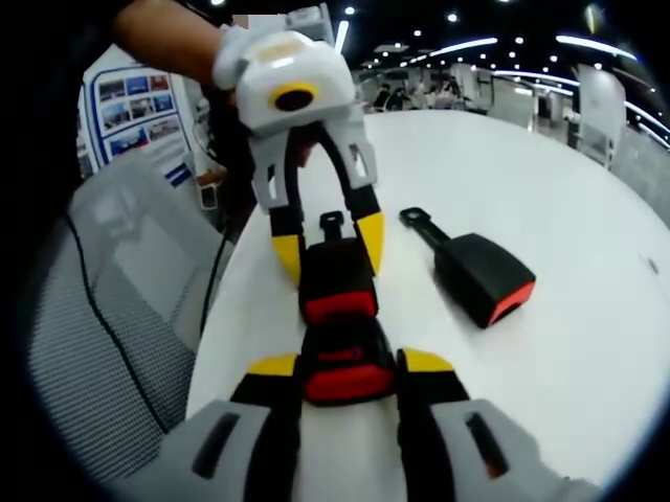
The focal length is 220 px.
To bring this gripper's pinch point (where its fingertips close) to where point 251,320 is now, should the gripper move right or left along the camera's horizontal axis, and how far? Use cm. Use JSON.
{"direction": "left", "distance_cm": 7.7}

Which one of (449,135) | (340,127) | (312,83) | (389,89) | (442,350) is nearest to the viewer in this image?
(312,83)

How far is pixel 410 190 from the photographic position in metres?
0.284

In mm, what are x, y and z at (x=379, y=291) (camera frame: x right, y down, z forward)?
(28, 27, 166)

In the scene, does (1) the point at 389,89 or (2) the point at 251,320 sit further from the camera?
(1) the point at 389,89

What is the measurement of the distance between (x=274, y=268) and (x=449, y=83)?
591.9 centimetres

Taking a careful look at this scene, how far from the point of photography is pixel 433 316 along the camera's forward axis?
0.140 meters

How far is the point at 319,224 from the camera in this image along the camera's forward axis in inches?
9.75

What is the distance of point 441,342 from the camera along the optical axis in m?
0.124

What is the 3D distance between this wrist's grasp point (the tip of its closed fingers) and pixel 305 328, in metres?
0.041

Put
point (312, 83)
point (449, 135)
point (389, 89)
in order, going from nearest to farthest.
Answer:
1. point (312, 83)
2. point (449, 135)
3. point (389, 89)

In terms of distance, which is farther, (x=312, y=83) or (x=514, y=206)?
(x=514, y=206)

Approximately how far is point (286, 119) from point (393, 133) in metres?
0.613

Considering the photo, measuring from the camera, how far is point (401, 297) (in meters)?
0.158

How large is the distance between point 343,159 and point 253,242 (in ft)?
0.515

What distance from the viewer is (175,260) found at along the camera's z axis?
184 millimetres

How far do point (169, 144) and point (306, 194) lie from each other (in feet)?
5.861

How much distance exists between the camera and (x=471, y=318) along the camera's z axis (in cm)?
13.1

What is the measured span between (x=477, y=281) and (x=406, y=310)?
5.4cm

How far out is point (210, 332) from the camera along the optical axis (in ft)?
0.519

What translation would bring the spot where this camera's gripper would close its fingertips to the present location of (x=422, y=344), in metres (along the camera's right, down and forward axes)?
(0.047, -0.005, 0.001)

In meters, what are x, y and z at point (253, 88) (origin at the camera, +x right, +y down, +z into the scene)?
(-0.048, -0.091, 0.087)

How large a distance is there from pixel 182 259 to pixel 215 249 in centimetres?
5.0

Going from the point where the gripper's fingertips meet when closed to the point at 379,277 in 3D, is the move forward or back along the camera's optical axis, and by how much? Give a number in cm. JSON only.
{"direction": "forward", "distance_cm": 5.1}

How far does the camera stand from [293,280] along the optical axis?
190 millimetres

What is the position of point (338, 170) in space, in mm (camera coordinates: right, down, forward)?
(-3, -65, 161)

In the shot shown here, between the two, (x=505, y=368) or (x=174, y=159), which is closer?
(x=505, y=368)
